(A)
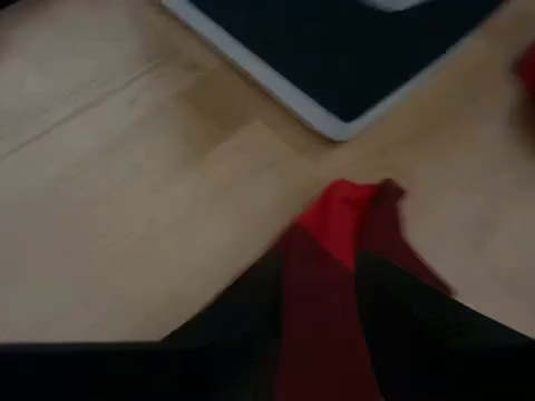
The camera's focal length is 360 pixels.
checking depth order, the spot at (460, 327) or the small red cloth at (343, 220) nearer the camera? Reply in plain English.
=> The closer one is the spot at (460, 327).
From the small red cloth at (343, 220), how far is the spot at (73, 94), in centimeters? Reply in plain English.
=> Approximately 16.5 cm.
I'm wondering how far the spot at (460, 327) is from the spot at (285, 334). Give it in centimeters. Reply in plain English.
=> Around 10.1 cm, point to point.
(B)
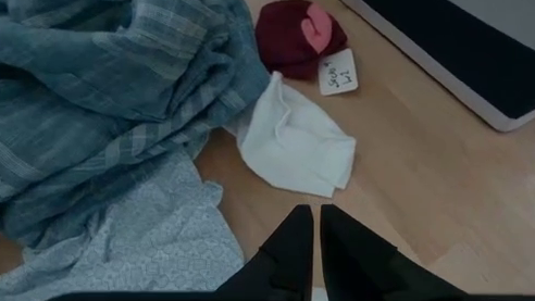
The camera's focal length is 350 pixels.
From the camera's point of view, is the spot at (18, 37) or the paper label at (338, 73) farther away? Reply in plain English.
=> The paper label at (338, 73) is further away.
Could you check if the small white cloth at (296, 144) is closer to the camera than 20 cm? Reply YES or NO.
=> NO
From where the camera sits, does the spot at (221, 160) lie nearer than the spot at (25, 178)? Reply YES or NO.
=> NO
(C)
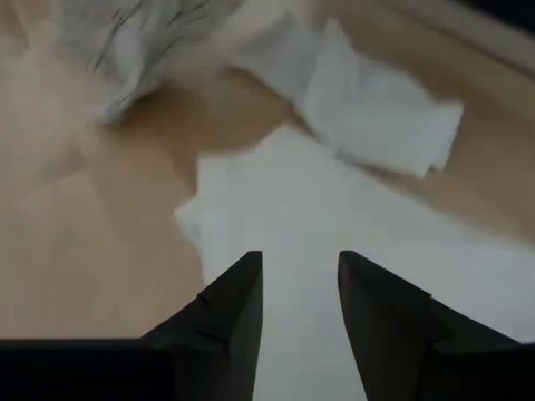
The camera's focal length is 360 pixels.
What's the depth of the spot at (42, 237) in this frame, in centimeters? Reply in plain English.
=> Depth: 18.9 cm.
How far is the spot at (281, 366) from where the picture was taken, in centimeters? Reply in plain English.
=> Roughly 14.6 cm from the viewpoint.
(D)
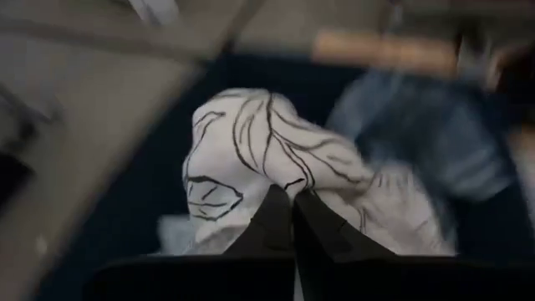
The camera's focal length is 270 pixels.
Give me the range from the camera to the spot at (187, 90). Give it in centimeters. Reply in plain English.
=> Maybe 27.7 cm.
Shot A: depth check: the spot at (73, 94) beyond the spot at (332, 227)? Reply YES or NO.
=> YES
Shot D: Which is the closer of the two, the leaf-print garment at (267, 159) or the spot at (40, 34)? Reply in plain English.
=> Looks like the leaf-print garment at (267, 159).
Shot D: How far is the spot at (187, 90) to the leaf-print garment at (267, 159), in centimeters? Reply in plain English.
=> Roughly 19.9 cm.
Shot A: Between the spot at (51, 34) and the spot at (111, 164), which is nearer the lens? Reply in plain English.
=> That would be the spot at (111, 164).
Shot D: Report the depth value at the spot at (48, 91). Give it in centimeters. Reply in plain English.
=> 191.3 cm from the camera.
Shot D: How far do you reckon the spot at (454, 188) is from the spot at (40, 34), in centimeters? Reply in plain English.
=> It's about 321.8 cm.
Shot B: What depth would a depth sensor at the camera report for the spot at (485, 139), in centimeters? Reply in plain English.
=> Maybe 30.5 cm.
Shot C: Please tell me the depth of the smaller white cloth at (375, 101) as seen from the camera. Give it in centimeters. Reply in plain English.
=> That's 23.5 cm.
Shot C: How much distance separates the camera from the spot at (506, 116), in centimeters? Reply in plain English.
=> 24.5 cm.
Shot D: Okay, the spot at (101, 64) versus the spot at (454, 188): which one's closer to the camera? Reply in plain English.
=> The closer one is the spot at (454, 188).
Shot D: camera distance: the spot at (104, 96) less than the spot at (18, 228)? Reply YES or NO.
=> NO
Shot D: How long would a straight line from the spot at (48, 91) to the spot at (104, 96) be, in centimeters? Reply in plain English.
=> roughly 50.0 cm
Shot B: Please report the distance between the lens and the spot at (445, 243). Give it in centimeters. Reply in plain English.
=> Maybe 25.8 cm.
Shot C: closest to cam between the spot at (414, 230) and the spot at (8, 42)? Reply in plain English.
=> The closer one is the spot at (414, 230).
